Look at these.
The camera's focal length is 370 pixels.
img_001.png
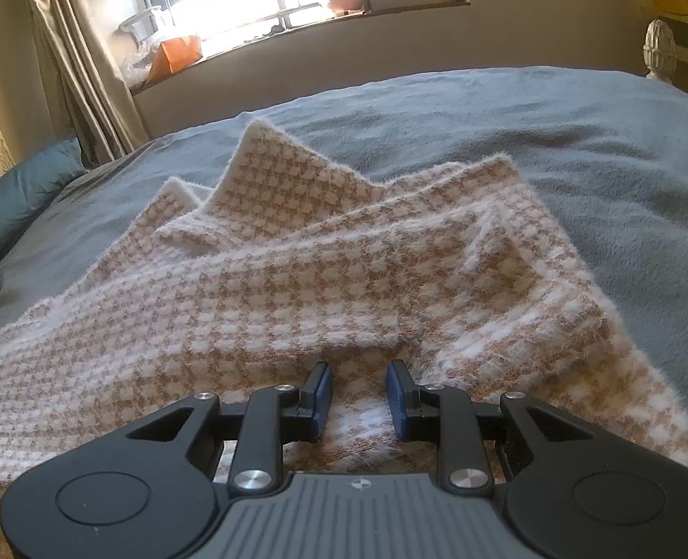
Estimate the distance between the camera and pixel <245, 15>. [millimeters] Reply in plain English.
The scene depth at pixel <245, 15> is 1610mm.
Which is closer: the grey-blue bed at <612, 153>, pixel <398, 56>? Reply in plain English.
In the comparison between the grey-blue bed at <612, 153> and pixel <398, 56>, the closer to the camera is the grey-blue bed at <612, 153>.
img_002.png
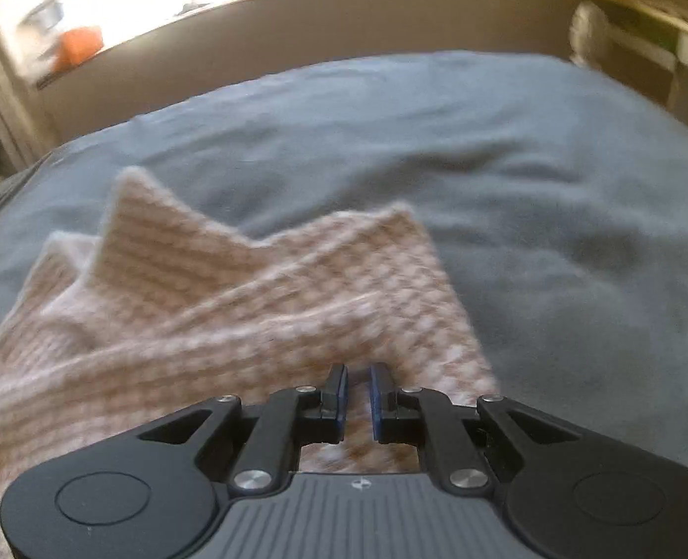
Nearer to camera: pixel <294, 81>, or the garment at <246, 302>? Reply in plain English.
Between pixel <294, 81> and the garment at <246, 302>, the one closer to the camera is the garment at <246, 302>.
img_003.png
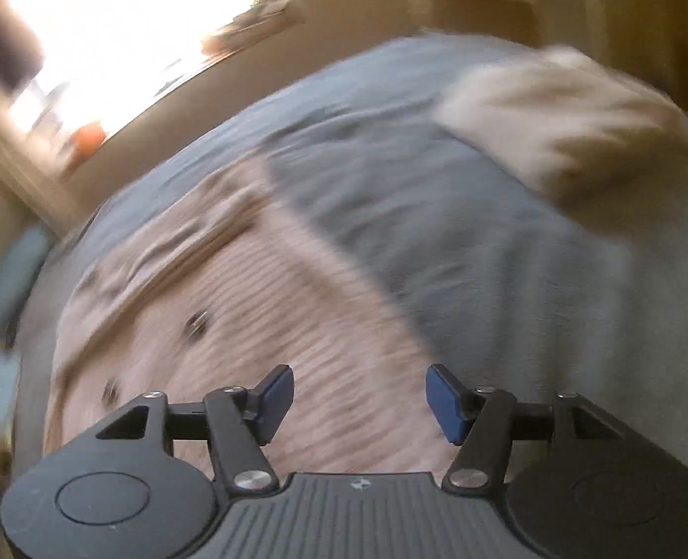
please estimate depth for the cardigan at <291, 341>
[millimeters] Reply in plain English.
The range from the camera to the cardigan at <291, 341> is 299mm.
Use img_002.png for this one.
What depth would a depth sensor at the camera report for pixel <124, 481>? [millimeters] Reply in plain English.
The camera sees pixel <124, 481> at a depth of 49mm.
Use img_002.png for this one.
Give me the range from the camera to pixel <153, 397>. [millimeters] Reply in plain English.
The z-distance from the camera to pixel <153, 397> is 159mm.
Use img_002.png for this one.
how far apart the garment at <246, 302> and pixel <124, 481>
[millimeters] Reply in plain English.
As the crow flies, the garment at <246, 302> to pixel <124, 481> is 145mm.
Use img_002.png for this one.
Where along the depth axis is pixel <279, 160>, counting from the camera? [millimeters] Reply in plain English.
Along the camera's viewing axis, pixel <279, 160> is 336mm out.
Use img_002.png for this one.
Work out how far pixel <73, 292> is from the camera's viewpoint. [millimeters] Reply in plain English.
Relative to the camera, pixel <73, 292> sits at a depth of 211mm.
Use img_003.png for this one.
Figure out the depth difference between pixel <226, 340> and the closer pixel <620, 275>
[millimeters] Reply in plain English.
The distance from the camera to pixel <226, 340> minus the distance to pixel <620, 275> comes out to 126mm.
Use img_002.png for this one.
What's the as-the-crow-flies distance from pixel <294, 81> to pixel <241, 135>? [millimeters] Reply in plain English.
Going straight from pixel <294, 81> to pixel <241, 135> covers 191mm.
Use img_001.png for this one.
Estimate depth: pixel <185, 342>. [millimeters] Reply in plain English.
Pixel <185, 342> is at a depth of 170mm.
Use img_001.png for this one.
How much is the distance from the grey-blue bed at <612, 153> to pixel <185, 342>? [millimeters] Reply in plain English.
The estimated distance from pixel <185, 342> to the grey-blue bed at <612, 153> is 364mm.
